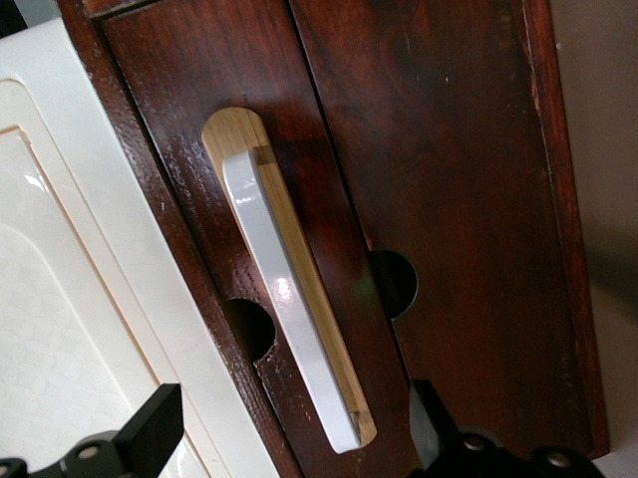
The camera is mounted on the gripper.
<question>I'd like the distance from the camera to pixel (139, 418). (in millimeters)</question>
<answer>I'd say 118 millimeters.</answer>
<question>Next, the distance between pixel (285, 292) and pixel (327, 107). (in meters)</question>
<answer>The distance is about 0.089 meters.</answer>
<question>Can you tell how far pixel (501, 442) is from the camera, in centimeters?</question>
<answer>Approximately 24.4 centimeters.</answer>
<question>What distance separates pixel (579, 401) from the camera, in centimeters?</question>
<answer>Maybe 23.9 centimeters.</answer>
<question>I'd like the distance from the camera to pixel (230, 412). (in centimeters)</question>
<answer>23.0 centimeters from the camera.</answer>
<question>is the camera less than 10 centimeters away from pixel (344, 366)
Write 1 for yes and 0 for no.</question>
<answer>0</answer>
